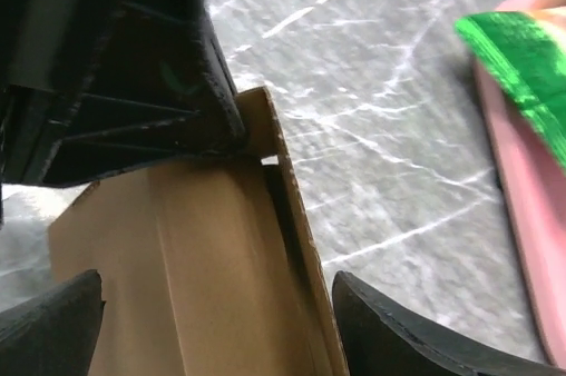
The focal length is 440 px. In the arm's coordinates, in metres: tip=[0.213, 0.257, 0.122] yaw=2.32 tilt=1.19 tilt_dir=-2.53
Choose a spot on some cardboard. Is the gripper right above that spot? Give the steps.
Cardboard: pixel (218, 363)
Spot straight below the gripper: (212, 283)
Gap right in the picture ~ 0.002 m
Gap up in the picture ~ -0.026 m
Picture right, in the arm's axes = (cos(yaw), sin(yaw)) = (cos(2.32), sin(2.32)) = (-0.681, 0.732)
Picture up, in the arm's axes = (-sin(yaw), cos(yaw)) = (-0.732, -0.681)
Move = gap right * picture right + gap up * picture up = 0.002 * (-0.681, 0.732) + (-0.026) * (-0.732, -0.681) = (0.018, 0.019) m
New position = tip + move = (0.213, 0.257) + (0.018, 0.019) = (0.231, 0.276) m
Length of the move = sqrt(0.018**2 + 0.019**2) = 0.026 m
Lined up (within 0.02 m)? 0.026 >= 0.02, so no
